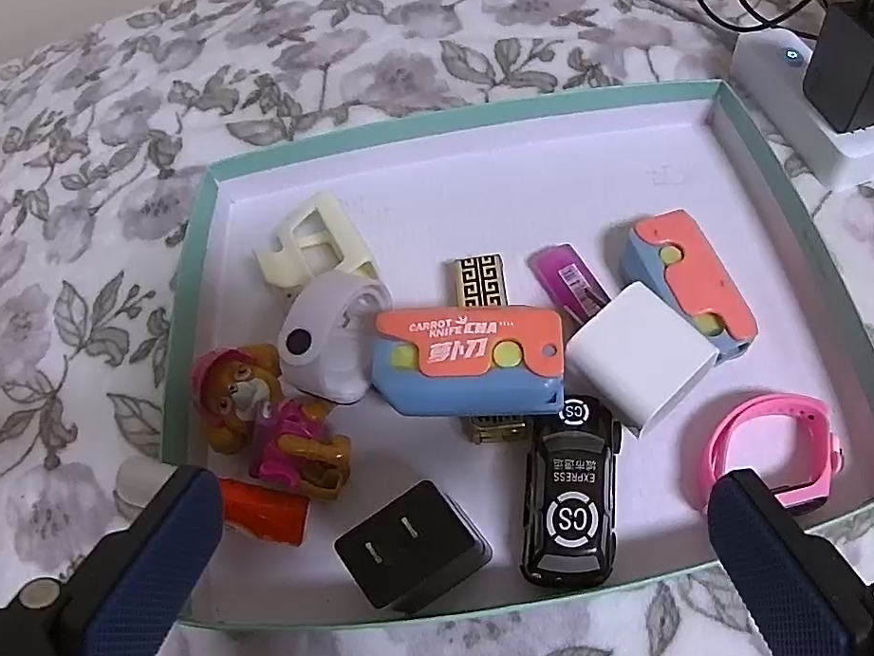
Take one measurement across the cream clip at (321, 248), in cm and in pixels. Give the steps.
Actual size ≈ 4.8 cm
Endpoints: (264, 279), (357, 230)
Apparent size = √((357 − 264)² + (279 − 230)²) = 105 px
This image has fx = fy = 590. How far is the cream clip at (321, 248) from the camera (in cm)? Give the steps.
Depth = focal length × actual size ÷ apparent size = 590 × 4.8 ÷ 105 = 27.0 cm
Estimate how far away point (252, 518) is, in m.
0.19
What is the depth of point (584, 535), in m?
0.18
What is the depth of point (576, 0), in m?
0.39
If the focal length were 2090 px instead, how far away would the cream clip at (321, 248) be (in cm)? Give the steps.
Depth = focal length × actual size ÷ apparent size = 2090 × 4.8 ÷ 105 = 95.5 cm
